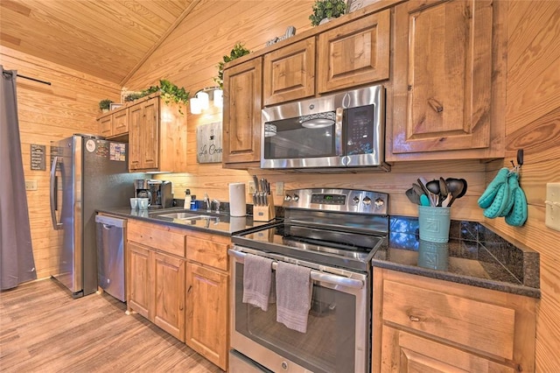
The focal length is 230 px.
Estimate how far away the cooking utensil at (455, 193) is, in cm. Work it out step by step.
Endpoints: (449, 177), (449, 206)
Actual size ≈ 15.4 cm
Size in pixels = 206 - 177 = 29 px
Distance = focal length · actual size / size in pixels = 230 · 15.4 / 29 = 122.1 cm
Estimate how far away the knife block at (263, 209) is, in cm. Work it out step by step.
Endpoints: (264, 194), (264, 221)
Actual size ≈ 21.8 cm
Size in pixels = 221 - 194 = 27 px
Distance = focal length · actual size / size in pixels = 230 · 21.8 / 27 = 185.7 cm
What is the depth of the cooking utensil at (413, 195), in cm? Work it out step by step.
Endpoints: (405, 192), (421, 201)
Actual size ≈ 10.8 cm
Size in pixels = √((421 - 405)² + (201 - 192)²) = 18 px
Distance = focal length · actual size / size in pixels = 230 · 10.8 / 18 = 138.0 cm
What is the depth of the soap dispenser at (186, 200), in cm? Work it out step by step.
Endpoints: (188, 188), (186, 209)
Actual size ≈ 23.0 cm
Size in pixels = √((188 - 186)² + (209 - 188)²) = 21 px
Distance = focal length · actual size / size in pixels = 230 · 23.0 / 21 = 251.9 cm
